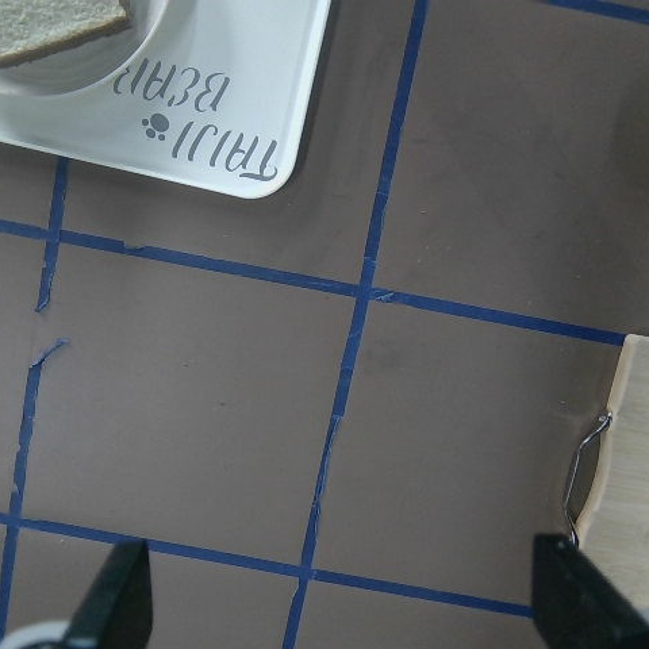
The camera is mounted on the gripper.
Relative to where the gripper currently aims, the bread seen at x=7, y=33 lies 207 mm left and 227 mm up.
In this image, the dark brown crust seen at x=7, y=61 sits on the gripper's left.
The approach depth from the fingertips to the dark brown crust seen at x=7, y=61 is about 300 mm.
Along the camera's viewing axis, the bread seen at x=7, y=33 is 430 mm out.
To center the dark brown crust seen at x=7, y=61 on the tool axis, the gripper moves 210 mm left and 209 mm up.
